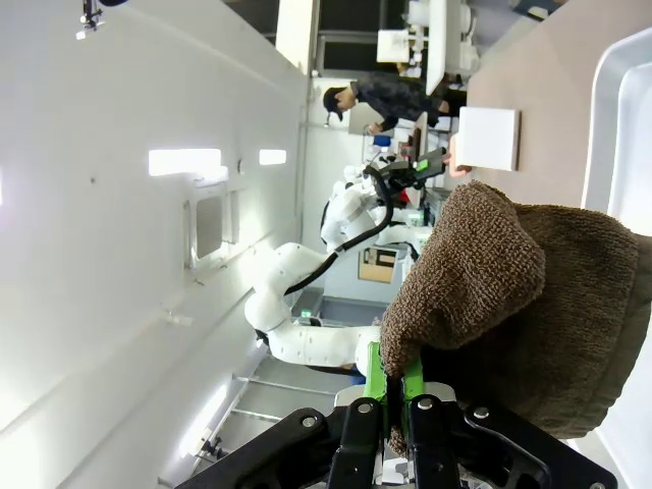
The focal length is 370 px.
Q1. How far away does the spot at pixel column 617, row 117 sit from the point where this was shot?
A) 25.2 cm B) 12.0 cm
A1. A

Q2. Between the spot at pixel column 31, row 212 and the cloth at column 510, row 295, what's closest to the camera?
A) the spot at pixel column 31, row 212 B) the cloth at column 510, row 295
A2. B

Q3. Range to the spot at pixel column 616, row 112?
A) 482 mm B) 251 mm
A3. B

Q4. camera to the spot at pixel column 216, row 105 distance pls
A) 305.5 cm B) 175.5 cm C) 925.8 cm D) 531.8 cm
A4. A

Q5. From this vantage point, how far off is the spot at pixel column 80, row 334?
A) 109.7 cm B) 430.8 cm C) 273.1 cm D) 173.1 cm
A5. D

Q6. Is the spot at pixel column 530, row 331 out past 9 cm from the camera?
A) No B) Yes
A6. B

